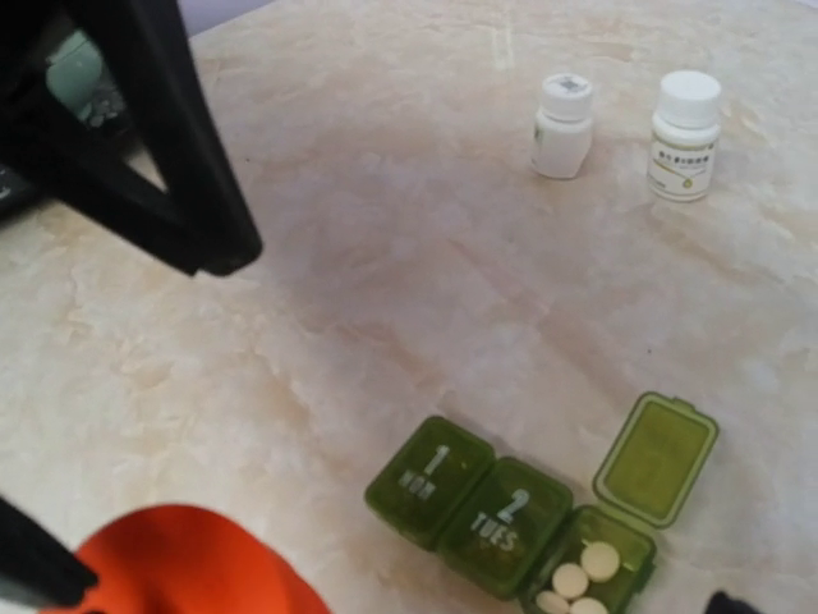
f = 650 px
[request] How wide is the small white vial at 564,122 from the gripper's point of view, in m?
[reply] 0.028 m wide.
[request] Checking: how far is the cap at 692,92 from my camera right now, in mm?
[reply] 278 mm.
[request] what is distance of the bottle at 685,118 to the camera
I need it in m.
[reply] Somewhere near 0.283 m.
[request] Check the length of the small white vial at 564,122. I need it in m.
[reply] I'd say 0.055 m.
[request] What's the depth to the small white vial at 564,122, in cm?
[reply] 31.6 cm or so.
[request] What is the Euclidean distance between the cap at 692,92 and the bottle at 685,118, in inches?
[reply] roughly 0.5 in
